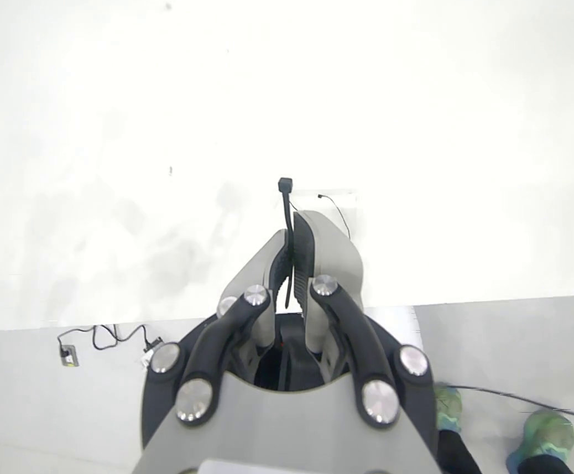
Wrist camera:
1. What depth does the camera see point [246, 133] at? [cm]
30.6 centimetres
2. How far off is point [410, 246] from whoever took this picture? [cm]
27.7 centimetres
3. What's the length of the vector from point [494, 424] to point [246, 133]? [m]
1.311 metres
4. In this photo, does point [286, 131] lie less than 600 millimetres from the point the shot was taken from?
yes
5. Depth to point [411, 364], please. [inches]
2.8 inches
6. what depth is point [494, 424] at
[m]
0.929 metres
